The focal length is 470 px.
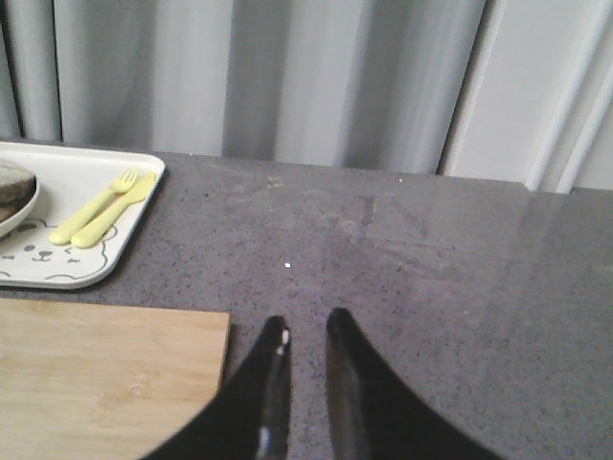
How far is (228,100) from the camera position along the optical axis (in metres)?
0.657

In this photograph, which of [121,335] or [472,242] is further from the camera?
[472,242]

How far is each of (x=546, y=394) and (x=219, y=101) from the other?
0.517 metres

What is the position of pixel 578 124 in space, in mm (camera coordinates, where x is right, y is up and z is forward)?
(375, 129, 648)

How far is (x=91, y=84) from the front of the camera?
642mm

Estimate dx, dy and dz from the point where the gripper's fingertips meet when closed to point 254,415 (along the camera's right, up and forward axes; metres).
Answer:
(-0.011, 0.002, -0.043)

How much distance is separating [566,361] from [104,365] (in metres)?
0.367

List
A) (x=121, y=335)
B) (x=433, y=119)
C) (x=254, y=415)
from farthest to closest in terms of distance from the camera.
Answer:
1. (x=433, y=119)
2. (x=121, y=335)
3. (x=254, y=415)

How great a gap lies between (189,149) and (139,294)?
33.9 cm

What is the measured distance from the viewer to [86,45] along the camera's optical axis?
0.612m

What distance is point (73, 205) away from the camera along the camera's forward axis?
0.519 metres

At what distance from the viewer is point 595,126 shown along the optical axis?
64.3 centimetres

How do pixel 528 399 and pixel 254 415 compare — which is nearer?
pixel 254 415

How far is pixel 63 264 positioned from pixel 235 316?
0.168 meters

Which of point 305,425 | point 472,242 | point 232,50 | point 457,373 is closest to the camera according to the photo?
point 305,425

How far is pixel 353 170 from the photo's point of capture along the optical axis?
2.242 feet

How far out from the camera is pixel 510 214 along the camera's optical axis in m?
0.616

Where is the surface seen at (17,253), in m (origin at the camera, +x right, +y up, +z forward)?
(-0.264, -0.032, 0.440)

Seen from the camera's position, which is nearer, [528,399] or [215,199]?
[528,399]

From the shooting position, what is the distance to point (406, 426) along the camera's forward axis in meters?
0.067

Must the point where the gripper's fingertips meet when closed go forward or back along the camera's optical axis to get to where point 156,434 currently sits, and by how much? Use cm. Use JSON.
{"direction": "forward", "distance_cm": 17.0}

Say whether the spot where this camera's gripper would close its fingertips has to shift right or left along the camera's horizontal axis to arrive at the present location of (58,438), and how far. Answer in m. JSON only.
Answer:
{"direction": "left", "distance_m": 0.147}

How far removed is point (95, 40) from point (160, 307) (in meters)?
0.399

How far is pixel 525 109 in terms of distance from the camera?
64.4cm

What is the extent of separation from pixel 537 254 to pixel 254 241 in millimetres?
321

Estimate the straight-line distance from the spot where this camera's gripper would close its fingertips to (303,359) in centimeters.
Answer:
26.7

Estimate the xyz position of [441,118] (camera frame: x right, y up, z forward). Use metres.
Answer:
(0.194, 0.142, 0.666)
